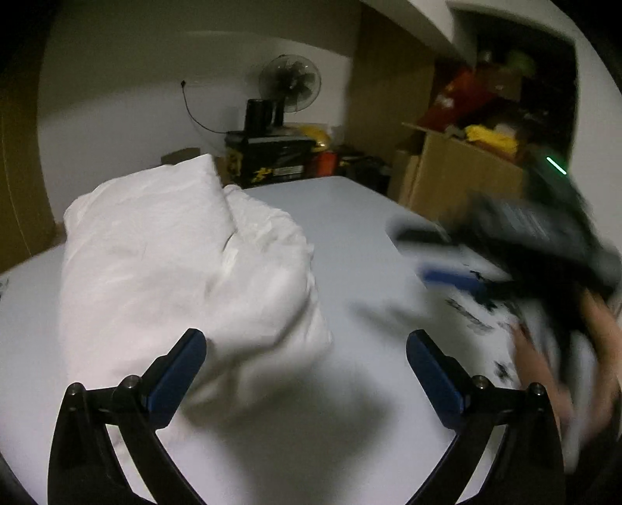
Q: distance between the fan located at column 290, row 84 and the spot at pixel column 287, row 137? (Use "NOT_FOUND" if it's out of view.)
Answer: 388 millimetres
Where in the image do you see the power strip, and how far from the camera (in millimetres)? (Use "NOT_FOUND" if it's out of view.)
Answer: NOT_FOUND
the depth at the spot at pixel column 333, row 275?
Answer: 356 millimetres
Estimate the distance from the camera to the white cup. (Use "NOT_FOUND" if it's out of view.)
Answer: NOT_FOUND
